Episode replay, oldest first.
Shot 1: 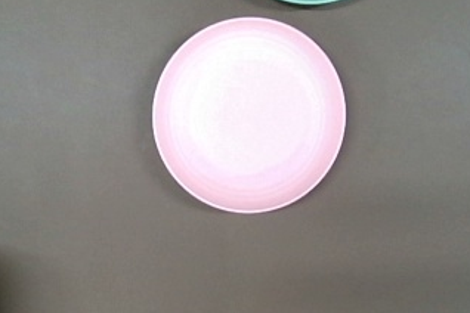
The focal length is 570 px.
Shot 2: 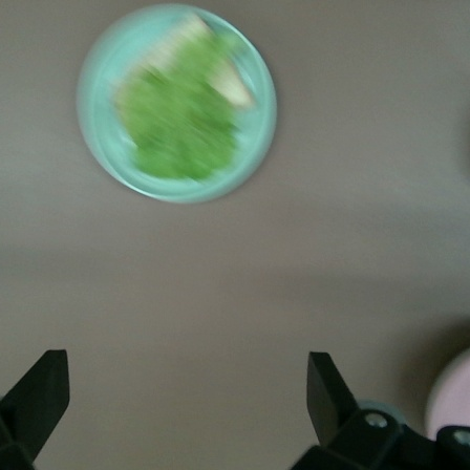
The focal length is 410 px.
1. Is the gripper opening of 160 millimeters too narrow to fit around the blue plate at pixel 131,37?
yes
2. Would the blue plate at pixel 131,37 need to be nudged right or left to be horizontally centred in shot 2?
right
